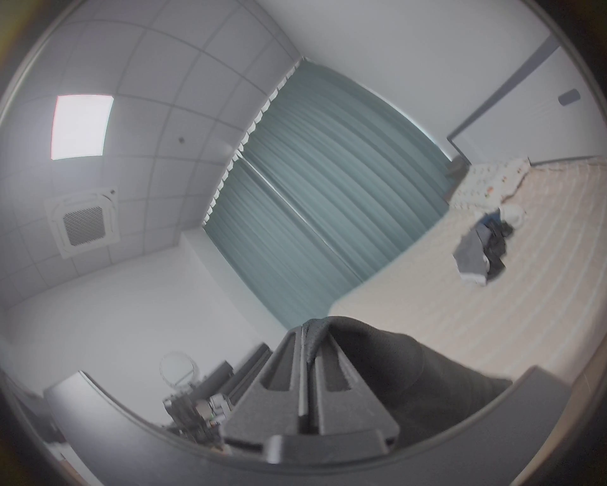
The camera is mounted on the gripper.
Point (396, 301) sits 0.90 meters from the camera.
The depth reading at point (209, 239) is 2.96 meters.
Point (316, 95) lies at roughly 1.61 meters from the camera.
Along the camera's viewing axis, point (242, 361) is 2.14 meters out.
